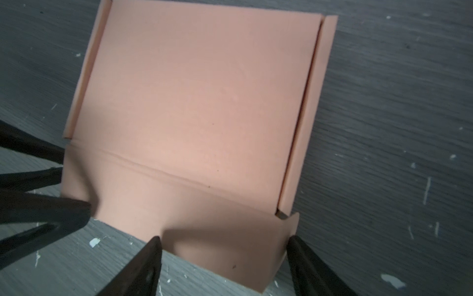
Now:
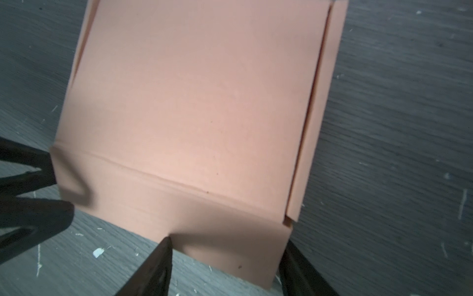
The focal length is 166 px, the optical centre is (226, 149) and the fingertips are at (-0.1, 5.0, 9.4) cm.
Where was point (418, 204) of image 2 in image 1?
[387, 191]
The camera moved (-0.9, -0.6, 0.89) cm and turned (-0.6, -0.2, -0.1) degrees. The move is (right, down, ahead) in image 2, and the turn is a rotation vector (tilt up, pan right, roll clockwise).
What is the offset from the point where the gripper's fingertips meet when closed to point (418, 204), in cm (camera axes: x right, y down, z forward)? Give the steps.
Same point in image 1: (387, 191)
Lens distortion: small
Without the rotation = (387, 191) rotated by (0.6, 0.2, 0.1) degrees = (388, 190)
Disparity in x = 388 − 418 = -30 px
Pixels from centre = 388 − 226 = 162 px
Depth = (focal length × move right − pixels from centre × move ahead) / disparity = (166 × (-0.9) − 162 × 0.89) / (-30) = (-149.4 − 144.18) / (-30) = -293.58 / (-30) = 9.8 cm
Right of the camera ≈ 11.4 cm
Down from the camera ≈ 3.0 cm
From the fingertips = (right, down, depth) − fingertips = (11.4, 3.0, 9.8) − (-0.1, 5.0, 9.4) = (11.5, -2.0, 0.4) cm
Between the fingers? no
